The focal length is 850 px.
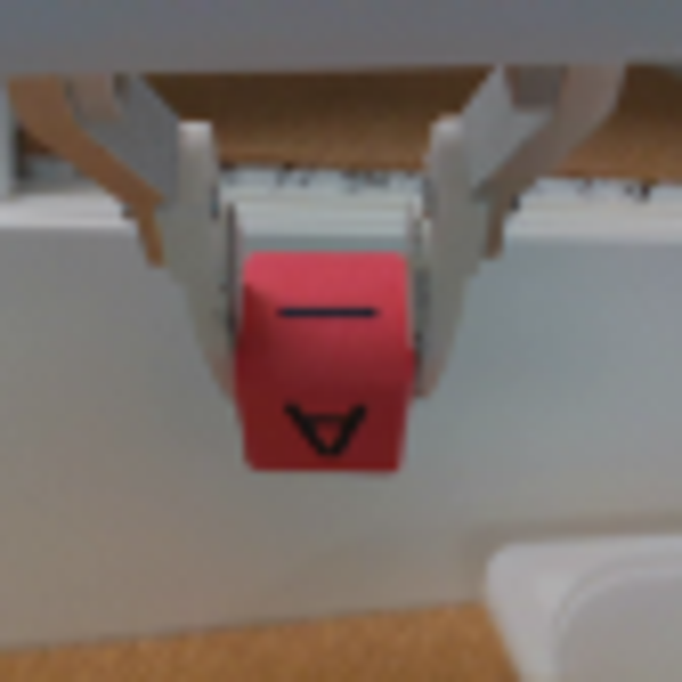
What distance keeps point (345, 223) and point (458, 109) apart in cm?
19.4

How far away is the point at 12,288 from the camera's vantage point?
35.4 centimetres

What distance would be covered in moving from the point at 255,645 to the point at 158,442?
140 millimetres

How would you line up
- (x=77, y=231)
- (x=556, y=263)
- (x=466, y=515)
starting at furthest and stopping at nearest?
(x=466, y=515) > (x=556, y=263) > (x=77, y=231)

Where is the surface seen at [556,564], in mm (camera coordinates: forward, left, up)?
(413, -100, -107)

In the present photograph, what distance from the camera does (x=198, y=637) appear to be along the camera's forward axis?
471 millimetres

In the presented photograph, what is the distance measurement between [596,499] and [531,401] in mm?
90

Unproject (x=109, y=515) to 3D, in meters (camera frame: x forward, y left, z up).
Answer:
(0.424, 0.118, -0.086)

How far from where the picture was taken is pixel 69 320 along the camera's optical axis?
0.366 meters

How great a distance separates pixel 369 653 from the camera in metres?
0.474

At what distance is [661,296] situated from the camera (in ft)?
1.405

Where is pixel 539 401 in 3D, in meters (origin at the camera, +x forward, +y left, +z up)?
(0.447, -0.100, -0.031)

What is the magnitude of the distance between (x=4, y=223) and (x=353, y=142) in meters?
0.192

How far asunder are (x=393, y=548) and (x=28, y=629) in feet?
0.645

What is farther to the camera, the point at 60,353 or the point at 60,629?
the point at 60,629

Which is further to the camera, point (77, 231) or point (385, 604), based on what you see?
point (385, 604)

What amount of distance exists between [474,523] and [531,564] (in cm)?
7.3

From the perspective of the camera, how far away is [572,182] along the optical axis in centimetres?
44.0

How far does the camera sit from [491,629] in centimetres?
50.1

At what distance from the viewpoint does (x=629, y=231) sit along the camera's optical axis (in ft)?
1.363

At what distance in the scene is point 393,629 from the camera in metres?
0.491

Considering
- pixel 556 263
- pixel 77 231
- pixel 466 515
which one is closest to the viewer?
pixel 77 231
